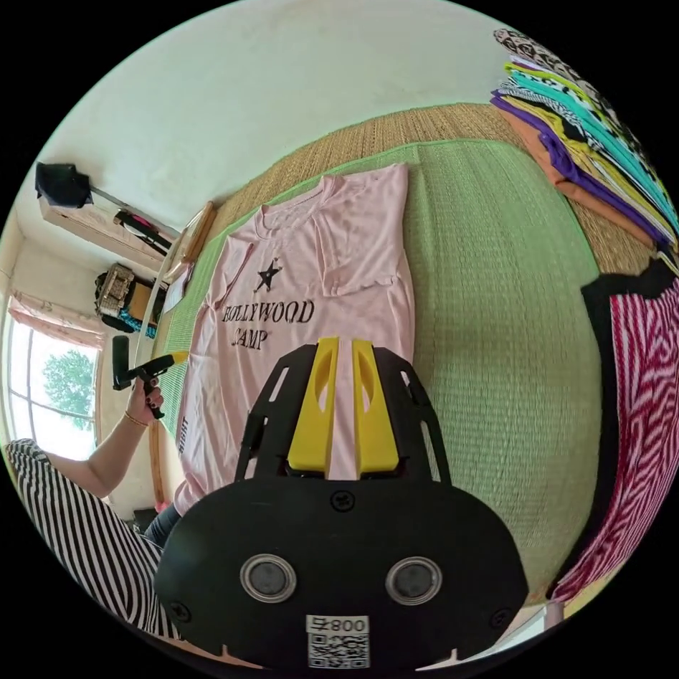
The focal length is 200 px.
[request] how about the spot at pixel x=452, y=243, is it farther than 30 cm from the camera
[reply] no
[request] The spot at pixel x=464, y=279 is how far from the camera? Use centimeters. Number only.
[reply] 16.6
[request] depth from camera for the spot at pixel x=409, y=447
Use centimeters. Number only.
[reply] 6.1
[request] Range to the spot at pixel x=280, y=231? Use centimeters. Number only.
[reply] 34.6
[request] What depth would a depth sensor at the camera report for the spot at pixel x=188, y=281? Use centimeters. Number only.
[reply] 61.6
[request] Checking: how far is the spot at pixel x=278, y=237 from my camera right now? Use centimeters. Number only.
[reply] 34.5
